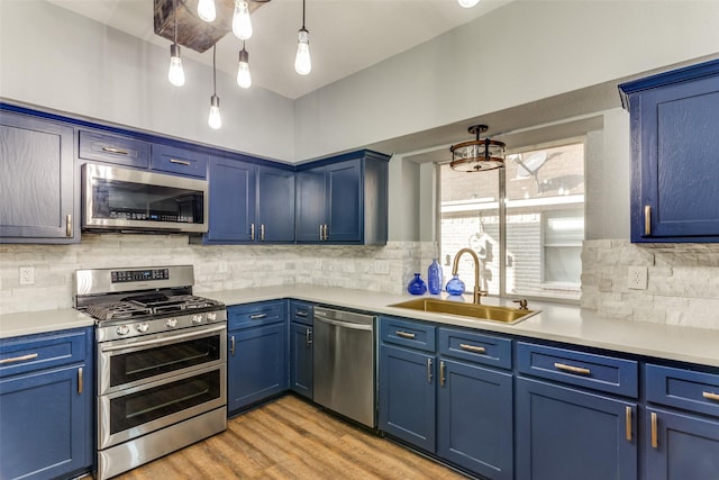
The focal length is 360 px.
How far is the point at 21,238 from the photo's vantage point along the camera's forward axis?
6.91ft

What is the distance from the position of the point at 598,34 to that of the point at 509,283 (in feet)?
5.89

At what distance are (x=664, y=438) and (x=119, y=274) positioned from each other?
3.29m

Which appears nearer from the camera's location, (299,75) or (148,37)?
(148,37)

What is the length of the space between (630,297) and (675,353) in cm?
67

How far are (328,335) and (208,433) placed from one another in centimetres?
105

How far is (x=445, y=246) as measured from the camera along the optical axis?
3361 mm

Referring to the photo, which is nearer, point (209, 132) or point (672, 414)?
point (672, 414)

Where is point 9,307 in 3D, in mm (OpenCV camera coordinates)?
(-2181, 420, 2254)

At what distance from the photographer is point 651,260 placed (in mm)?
1997

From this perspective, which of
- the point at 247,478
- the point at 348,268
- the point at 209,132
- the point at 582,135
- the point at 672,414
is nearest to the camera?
the point at 672,414

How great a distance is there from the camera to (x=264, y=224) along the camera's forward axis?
11.1 ft

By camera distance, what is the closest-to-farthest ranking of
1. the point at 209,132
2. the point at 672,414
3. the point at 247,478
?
1. the point at 672,414
2. the point at 247,478
3. the point at 209,132

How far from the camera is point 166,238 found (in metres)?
3.00

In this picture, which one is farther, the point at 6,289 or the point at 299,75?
the point at 299,75

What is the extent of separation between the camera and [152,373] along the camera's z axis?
90.0 inches

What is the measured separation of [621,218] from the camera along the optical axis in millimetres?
2111

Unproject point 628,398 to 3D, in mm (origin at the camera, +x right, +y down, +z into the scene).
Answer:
(1181, 695, 1588)

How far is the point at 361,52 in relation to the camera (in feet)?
9.03

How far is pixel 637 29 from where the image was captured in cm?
177

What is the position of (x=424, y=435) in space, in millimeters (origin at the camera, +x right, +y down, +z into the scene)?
(407, 1231, 2277)

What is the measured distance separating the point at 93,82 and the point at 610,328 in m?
3.42

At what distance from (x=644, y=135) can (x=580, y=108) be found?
516 mm
